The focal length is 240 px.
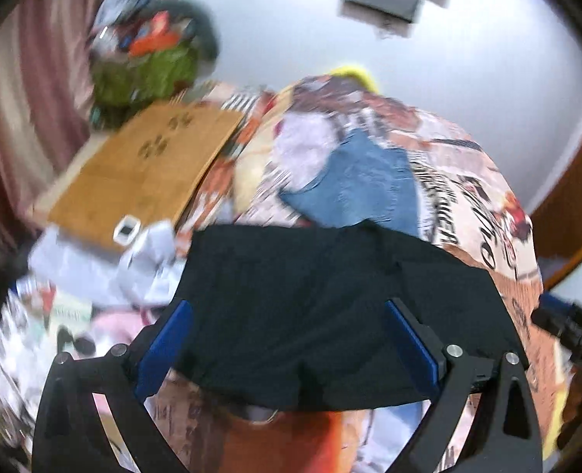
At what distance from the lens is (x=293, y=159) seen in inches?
18.10

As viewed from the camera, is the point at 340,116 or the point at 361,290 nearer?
the point at 361,290

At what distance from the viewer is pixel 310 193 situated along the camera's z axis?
0.404 meters

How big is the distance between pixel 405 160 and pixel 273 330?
18.54 inches

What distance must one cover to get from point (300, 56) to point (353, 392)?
1.518 m

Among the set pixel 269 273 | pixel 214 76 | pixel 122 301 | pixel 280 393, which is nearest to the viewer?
pixel 280 393

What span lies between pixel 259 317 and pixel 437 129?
744 mm

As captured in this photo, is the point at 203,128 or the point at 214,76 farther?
the point at 214,76

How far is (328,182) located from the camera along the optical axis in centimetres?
43.9

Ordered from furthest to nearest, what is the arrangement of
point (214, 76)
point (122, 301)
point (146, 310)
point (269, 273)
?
point (214, 76) → point (122, 301) → point (146, 310) → point (269, 273)

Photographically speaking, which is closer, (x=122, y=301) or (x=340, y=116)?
(x=122, y=301)

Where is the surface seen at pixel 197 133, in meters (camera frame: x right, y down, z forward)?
(-0.229, -0.251, 0.512)

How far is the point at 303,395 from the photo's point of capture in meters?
0.182

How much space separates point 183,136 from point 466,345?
0.667 meters

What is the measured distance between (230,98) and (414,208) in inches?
28.09

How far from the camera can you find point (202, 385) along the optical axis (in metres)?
0.178

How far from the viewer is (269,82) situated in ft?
4.171

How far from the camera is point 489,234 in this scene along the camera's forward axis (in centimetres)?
36.9

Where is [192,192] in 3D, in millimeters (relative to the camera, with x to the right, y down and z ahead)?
(-182, -82, 406)

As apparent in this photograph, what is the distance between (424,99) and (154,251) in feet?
5.296

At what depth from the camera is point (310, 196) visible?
1.301 ft

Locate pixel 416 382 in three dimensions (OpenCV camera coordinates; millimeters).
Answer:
(48, 56, 68)

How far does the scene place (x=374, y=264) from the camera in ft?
0.968
